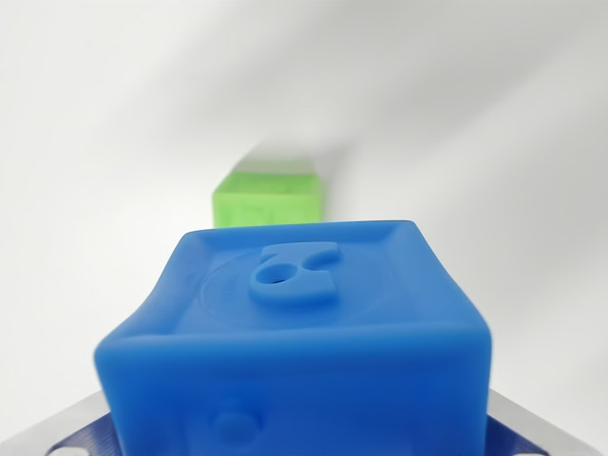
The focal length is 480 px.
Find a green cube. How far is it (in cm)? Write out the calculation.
Pixel: (250, 199)
Opposite edges: (212, 200), (321, 195)
Size in pixels = sqrt((321 - 212)**2 + (200 - 195)**2) = 109 px
True size ~ 5.4 cm
Distance = focal length * true size / size in pixels = 480 * 5.4 / 109 = 23.8 cm
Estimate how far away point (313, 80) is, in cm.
27.1
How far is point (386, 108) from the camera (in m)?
0.275
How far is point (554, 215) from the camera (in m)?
0.293
